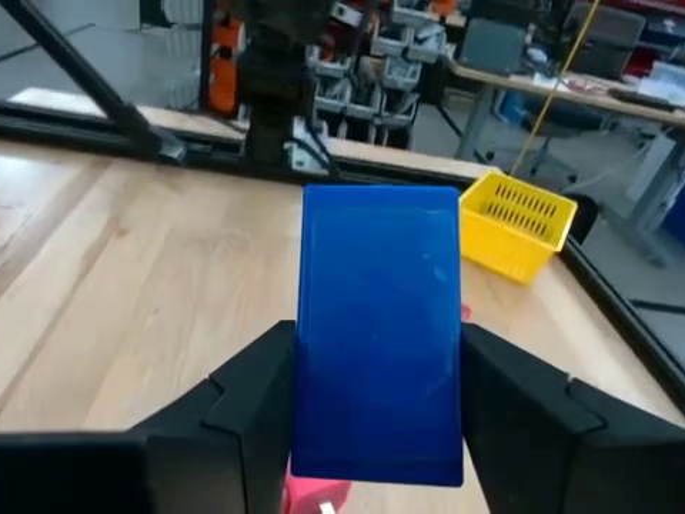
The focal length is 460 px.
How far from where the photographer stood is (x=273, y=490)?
3.12 inches

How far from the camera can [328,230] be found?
9.9 cm

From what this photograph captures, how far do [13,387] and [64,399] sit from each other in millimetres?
31

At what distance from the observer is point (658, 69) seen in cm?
248.2

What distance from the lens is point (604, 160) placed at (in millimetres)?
3604

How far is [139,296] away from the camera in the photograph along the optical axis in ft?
1.169

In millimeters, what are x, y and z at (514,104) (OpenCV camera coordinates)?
(1298, -1150, 3547)

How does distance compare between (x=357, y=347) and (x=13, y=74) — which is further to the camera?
(x=13, y=74)

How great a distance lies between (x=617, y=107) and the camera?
2.060 meters

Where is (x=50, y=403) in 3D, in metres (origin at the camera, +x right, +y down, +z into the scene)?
(-0.174, 0.087, 0.266)

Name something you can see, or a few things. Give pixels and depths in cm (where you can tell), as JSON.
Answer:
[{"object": "yellow tray", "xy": [517, 222]}, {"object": "blue block", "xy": [377, 331], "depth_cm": 9.5}]

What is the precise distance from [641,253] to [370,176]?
9.057 feet

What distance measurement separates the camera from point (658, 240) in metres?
2.944

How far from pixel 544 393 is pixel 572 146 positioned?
4.186 metres

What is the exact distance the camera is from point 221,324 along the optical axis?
35.0 centimetres

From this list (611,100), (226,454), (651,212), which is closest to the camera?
(226,454)

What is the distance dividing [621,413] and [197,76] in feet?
8.784

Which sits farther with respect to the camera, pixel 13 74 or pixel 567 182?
pixel 567 182
